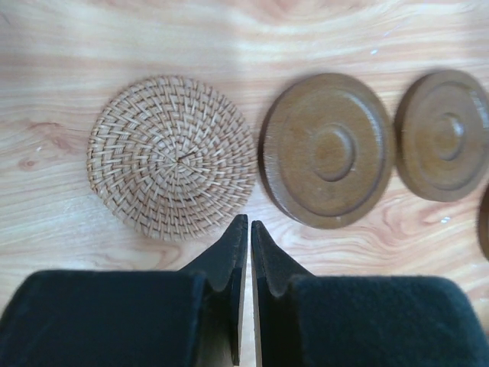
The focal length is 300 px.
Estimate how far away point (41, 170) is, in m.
0.160
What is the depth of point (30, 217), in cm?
16.1
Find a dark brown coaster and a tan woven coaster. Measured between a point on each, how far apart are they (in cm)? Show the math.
Dark brown coaster: pixel (330, 141), depth: about 21.4 cm
Tan woven coaster: pixel (172, 160), depth: about 17.8 cm
Gap across the image: about 10.5 cm
Depth gap = 21.4 - 17.8 = 3.6 cm
Straight-line distance = sqrt(gap across the image^2 + depth gap^2) = sqrt(10.5^2 + 3.6^2) = 11.1 cm
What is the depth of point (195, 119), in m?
0.181
